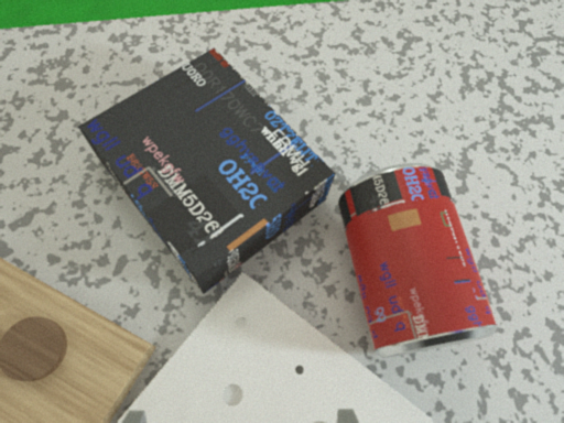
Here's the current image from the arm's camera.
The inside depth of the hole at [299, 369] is 0.7 cm.
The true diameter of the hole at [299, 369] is 0.6 cm.
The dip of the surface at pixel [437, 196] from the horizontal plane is 24 degrees.
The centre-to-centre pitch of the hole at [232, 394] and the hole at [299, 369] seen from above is 4.5 cm.
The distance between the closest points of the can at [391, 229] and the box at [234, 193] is 1.2 cm.
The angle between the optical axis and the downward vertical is 23 degrees.
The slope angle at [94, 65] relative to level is 0 degrees.
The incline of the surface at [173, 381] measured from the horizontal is 0 degrees.
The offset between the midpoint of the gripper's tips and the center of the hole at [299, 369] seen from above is 4.0 cm.
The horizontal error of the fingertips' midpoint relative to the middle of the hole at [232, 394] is 1.2 cm.
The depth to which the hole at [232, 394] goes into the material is 0.3 cm.
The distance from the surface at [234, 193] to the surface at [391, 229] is 10.4 cm.
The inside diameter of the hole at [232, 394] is 1.3 cm.
